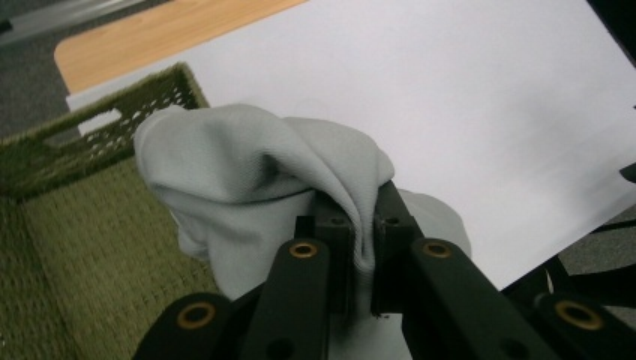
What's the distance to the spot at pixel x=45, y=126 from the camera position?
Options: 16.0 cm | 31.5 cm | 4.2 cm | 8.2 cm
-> 31.5 cm
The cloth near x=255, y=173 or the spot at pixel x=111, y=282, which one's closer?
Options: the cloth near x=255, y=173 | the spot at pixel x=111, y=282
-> the cloth near x=255, y=173
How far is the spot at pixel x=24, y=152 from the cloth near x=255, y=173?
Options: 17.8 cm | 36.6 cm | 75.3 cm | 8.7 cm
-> 36.6 cm
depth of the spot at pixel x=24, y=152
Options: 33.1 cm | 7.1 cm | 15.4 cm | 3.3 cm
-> 33.1 cm
